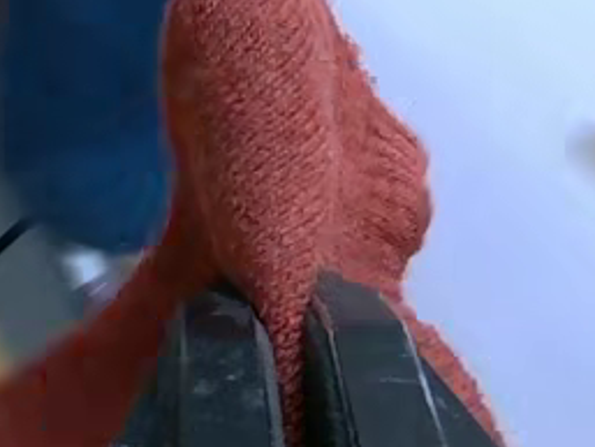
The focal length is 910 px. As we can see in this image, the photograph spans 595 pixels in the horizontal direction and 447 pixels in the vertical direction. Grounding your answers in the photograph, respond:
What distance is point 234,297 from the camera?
3.40 inches

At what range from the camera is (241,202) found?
0.091m

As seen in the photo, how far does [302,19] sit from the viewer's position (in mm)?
102

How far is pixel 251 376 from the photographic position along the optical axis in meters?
0.074

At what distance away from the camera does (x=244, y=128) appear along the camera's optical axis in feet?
0.308

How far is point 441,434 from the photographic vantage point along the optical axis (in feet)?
0.232

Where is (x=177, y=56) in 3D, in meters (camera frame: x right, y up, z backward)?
(-0.013, 0.018, -0.099)

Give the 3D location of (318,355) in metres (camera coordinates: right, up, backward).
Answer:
(0.002, -0.011, -0.079)

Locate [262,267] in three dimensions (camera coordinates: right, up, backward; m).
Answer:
(-0.003, -0.004, -0.088)

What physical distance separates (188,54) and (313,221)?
2.3cm

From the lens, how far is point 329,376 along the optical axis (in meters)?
0.075

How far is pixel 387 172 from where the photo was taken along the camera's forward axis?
12.1 cm

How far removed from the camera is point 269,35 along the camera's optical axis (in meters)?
0.098
